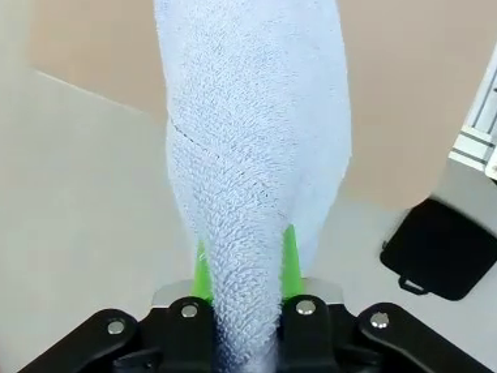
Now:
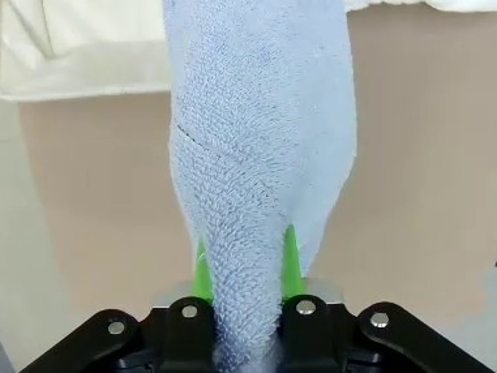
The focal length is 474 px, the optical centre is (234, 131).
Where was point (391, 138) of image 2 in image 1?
out of view
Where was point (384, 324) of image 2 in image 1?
on the gripper
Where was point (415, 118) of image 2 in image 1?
out of view
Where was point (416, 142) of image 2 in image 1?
out of view
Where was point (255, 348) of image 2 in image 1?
moved
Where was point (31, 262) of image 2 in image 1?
out of view
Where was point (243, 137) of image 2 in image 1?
moved
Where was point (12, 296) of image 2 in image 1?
out of view
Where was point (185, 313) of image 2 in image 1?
on the gripper
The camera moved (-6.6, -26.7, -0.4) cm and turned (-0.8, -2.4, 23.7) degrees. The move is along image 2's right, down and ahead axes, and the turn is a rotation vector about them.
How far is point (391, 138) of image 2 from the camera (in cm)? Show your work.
Match in image 1: out of view, so can't triangulate
Estimated depth ~ 50.2 cm
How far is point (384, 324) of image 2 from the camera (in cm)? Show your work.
Match in image 1: it moves with the camera, so can't triangulate
Estimated depth ~ 10.3 cm
